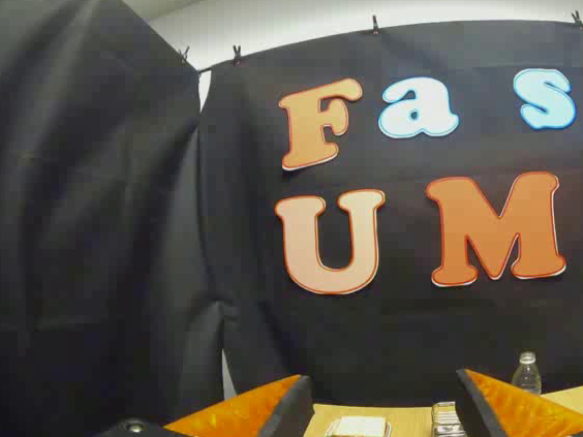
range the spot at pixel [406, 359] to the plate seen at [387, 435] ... 30.1 cm
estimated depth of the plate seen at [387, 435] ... 55.6 cm
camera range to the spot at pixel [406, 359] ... 81.2 cm
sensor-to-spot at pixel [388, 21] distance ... 105.9 cm
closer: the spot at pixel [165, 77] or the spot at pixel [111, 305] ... The spot at pixel [111, 305]
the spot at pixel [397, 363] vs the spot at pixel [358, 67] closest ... The spot at pixel [397, 363]
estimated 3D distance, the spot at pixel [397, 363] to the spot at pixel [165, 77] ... 130.0 cm
